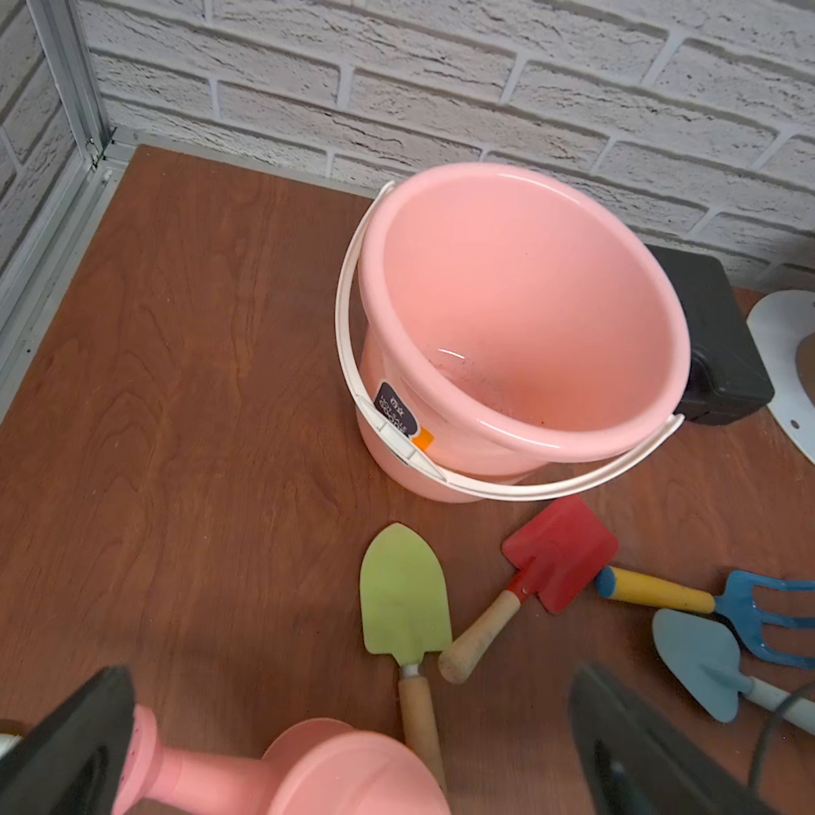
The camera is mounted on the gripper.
gripper pushed 20 cm where it points... still short of the pink bucket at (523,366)?

Yes

lateral offset of the pink bucket from the gripper fingers? I need it in cm.

Right 15.9 cm

From the tips of the fingers, how far forward along the approach axis is the matte green trowel at (401,578)? I need it in cm.

22.1 cm

I need to center on the matte green trowel at (401,578). Shift left or right?

Right

